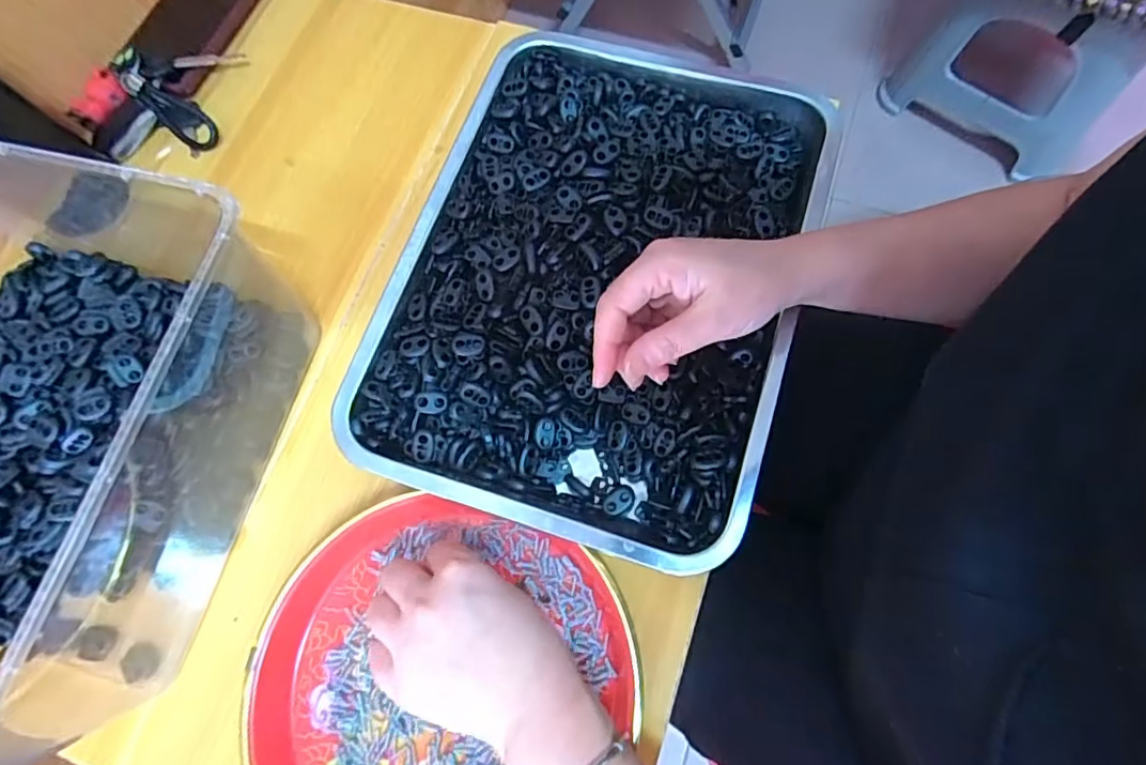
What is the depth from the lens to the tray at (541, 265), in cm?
40.7
